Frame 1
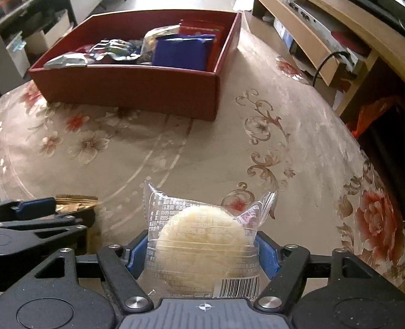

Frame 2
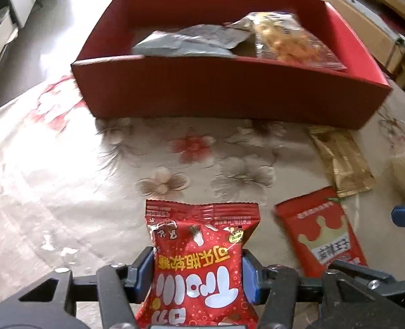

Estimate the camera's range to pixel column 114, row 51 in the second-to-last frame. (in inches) The depth is 10 inches.
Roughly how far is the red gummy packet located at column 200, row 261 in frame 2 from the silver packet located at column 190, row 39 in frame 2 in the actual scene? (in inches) It comes to 6 inches.
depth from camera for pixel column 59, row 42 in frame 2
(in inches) Depth: 31 inches.
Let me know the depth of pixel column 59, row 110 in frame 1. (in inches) It's about 11 inches away.
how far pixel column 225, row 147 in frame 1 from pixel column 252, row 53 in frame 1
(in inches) I get 8 inches.
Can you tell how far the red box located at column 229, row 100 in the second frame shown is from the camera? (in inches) The red box located at column 229, row 100 in the second frame shown sits about 8 inches away.
